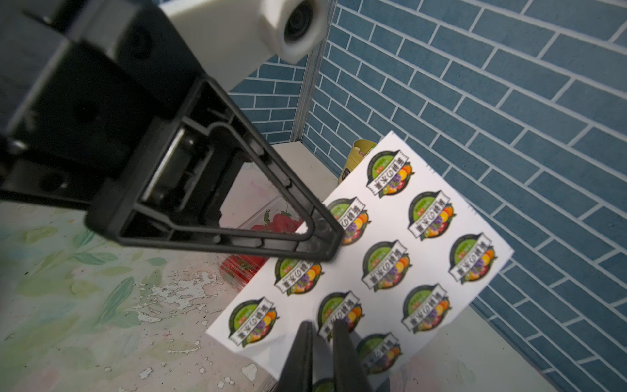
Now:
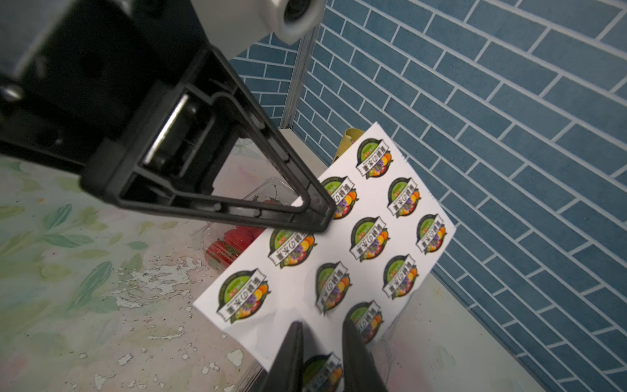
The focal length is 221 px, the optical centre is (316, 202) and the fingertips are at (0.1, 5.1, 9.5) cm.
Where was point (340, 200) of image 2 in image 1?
[349, 224]
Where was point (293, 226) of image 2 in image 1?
[297, 255]
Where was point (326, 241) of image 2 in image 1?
[334, 269]
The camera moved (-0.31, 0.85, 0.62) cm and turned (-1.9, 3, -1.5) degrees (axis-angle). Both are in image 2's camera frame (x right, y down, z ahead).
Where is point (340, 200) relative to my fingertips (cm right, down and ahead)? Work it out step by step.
Match in image 1: (349, 224)
Lens distortion: small, but non-square pixels can throw off triangulation
Depth by eye ≈ 11.4 cm
Right of the camera = (x - centre x) · depth / focal length = (340 - 316) · 11.4 / 221 = 1.2 cm
Down from the camera = (y - centre y) · depth / focal length = (200 - 202) · 11.4 / 221 = -0.1 cm
From the fingertips = (right, down, depth) - fingertips = (1.2, -0.1, 11.4) - (0.1, 5.1, 9.5) = (1.1, -5.2, 1.9) cm
Is that point where the fingertips would close? no
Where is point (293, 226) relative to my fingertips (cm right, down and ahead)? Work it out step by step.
Match in image 1: (297, 255)
Lens distortion: small, but non-square pixels can throw off triangulation
Depth by eye ≈ 9.9 cm
Right of the camera = (x - centre x) · depth / focal length = (293 - 316) · 9.9 / 221 = -1.0 cm
Down from the camera = (y - centre y) · depth / focal length = (226 - 202) · 9.9 / 221 = 1.1 cm
From the fingertips = (right, down, depth) - fingertips = (-1.0, 1.1, 9.9) - (0.1, 5.1, 9.5) = (-1.1, -4.0, 0.4) cm
Is that point where the fingertips would close? no
